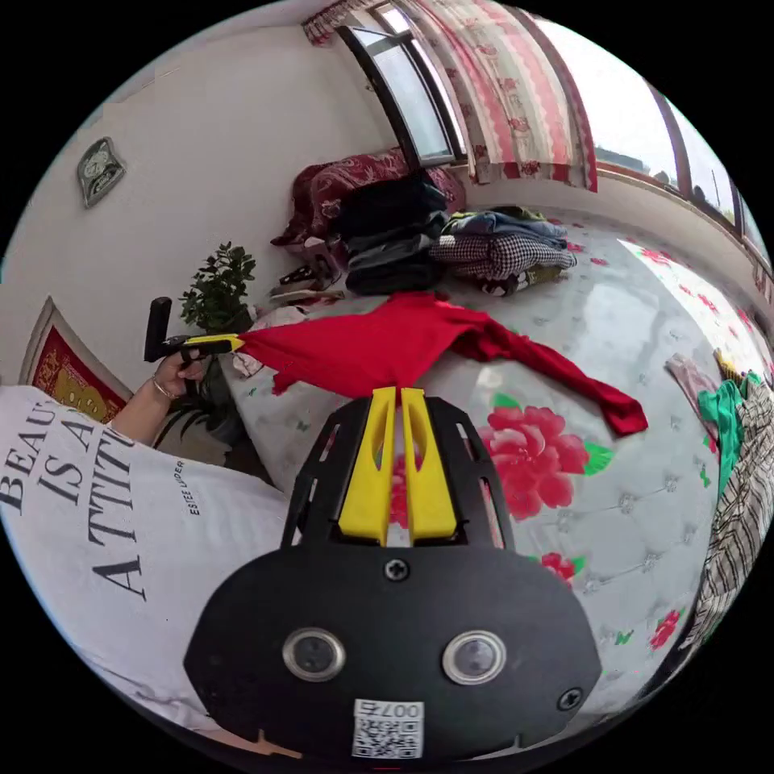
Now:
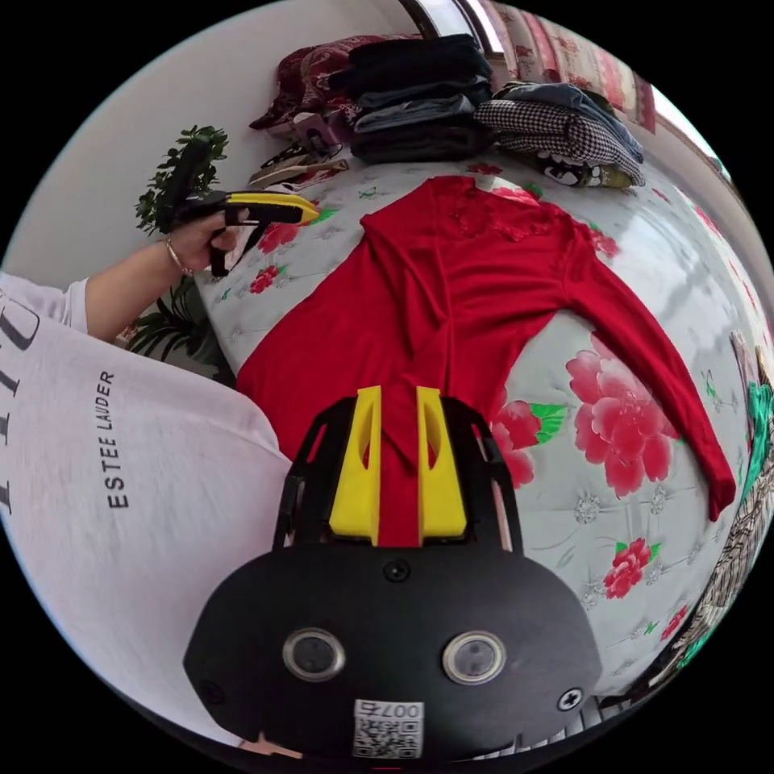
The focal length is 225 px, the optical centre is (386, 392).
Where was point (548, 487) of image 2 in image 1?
hidden
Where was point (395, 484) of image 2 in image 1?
hidden
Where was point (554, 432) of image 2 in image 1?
hidden
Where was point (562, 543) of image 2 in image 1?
hidden
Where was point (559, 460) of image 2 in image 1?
hidden
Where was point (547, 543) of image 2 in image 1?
hidden
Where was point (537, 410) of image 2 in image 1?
hidden
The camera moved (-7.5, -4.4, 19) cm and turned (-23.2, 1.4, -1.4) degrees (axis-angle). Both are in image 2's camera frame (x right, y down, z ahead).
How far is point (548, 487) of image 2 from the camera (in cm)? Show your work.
Same point in image 1: hidden, so can't triangulate
Depth ~ 19.9 cm
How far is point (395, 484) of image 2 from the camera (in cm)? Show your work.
Same point in image 1: hidden, so can't triangulate
Depth ~ 24.6 cm
